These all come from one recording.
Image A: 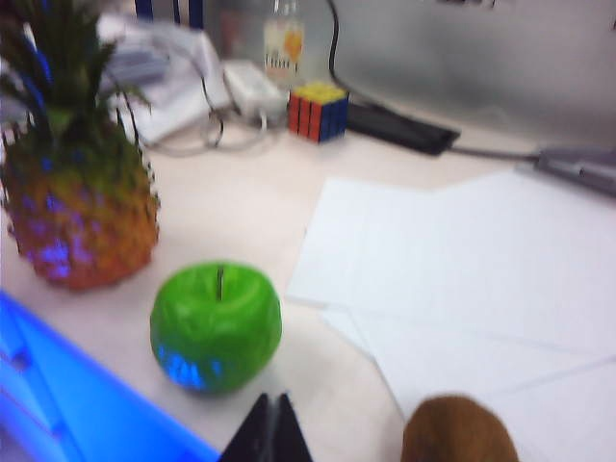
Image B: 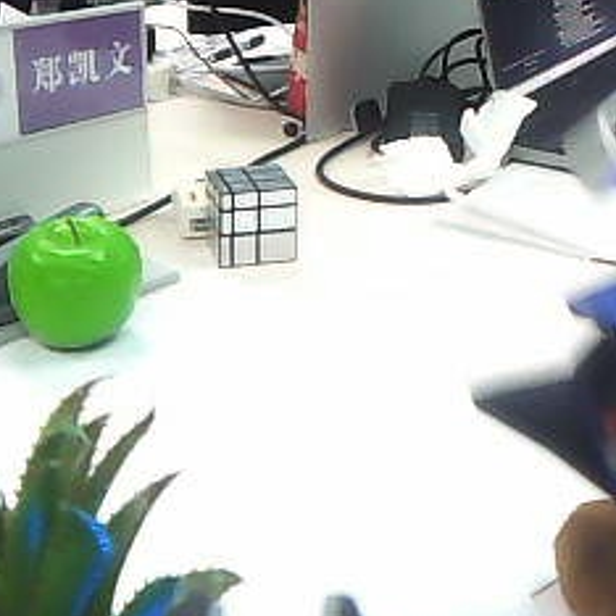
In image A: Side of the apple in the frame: left.
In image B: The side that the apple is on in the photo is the left.
